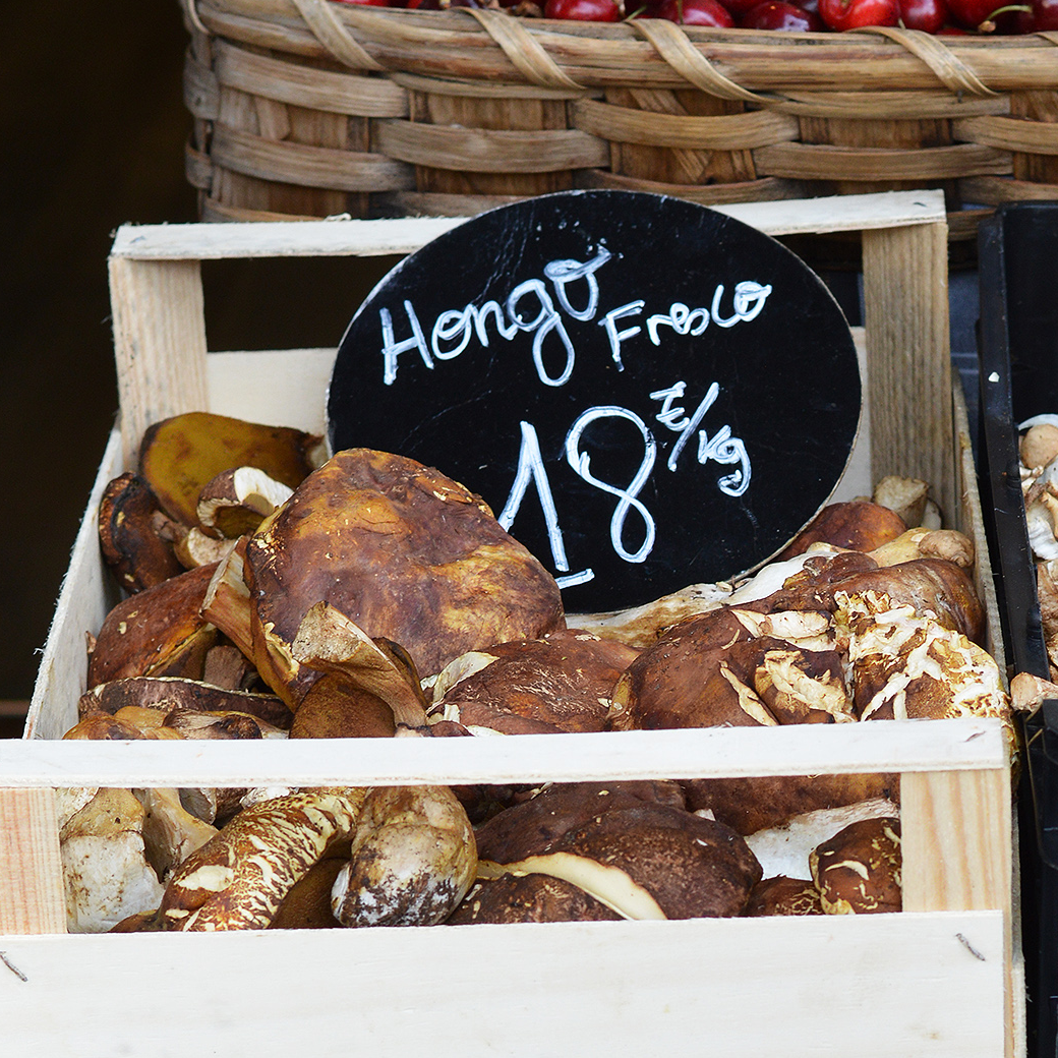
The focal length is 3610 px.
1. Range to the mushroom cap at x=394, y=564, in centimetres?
Approximately 104.5 cm.
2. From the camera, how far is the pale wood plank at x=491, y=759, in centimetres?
Approximately 89.6 cm.
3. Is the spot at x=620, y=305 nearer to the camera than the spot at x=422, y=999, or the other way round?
The spot at x=422, y=999.
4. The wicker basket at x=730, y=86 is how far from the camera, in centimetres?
Approximately 124.7 cm.
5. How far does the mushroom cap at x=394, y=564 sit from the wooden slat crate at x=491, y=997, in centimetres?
Approximately 17.5 cm.
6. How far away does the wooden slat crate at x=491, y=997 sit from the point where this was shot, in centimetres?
Approximately 91.9 cm.
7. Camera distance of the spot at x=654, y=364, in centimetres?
Approximately 114.5 cm.
